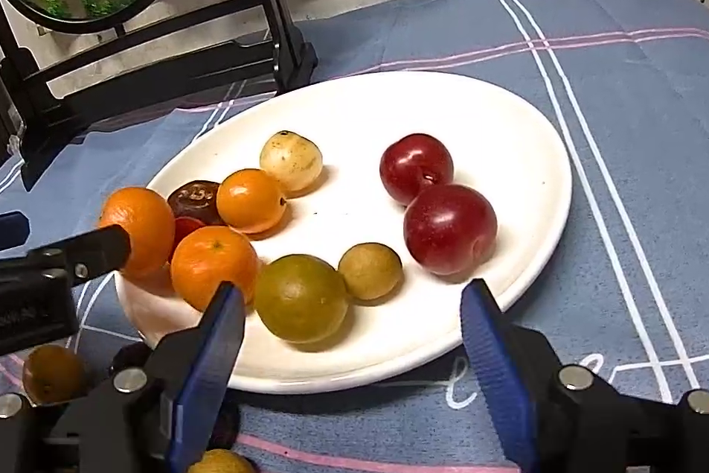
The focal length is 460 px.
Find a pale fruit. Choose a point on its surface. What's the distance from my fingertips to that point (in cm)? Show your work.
Where the fingertips would meet: at (360, 299), depth ≈ 12.9 cm
Pale fruit: at (293, 159), depth ≈ 26.9 cm
Ahead = object depth - fingertip depth = 26.9 - 12.9 = 14.0 cm
Right of the fingertips ≈ -3.8 cm
Down from the fingertips ≈ -4.5 cm
Distance = sqrt(ahead^2 + right^2 + down^2) = sqrt(14.0^2 + (-3.8)^2 + (-4.5)^2) = 15.2 cm
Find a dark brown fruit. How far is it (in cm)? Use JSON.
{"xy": [194, 200], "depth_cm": 26.5}
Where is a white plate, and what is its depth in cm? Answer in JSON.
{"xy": [508, 149], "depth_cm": 25.1}
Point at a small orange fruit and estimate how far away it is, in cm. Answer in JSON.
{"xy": [210, 257], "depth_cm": 20.1}
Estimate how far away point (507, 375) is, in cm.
8.2
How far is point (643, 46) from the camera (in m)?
0.310
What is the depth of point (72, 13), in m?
0.402
